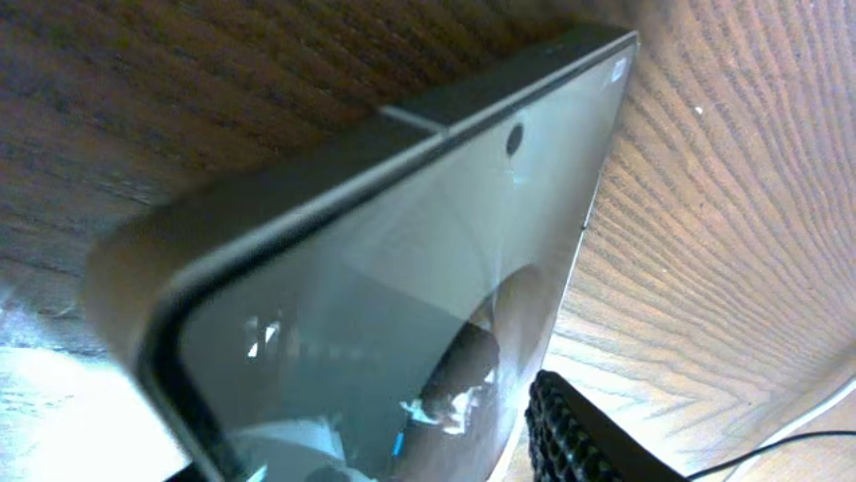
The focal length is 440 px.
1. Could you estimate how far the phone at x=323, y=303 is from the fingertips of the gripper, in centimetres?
That's about 4.2 centimetres.
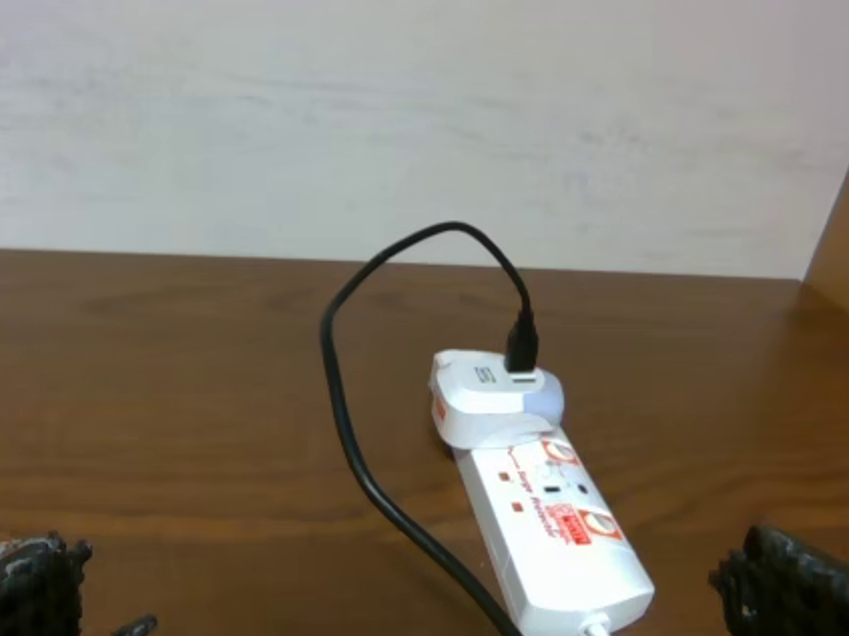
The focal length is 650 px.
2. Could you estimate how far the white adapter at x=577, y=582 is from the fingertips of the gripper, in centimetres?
That's about 21.5 centimetres.
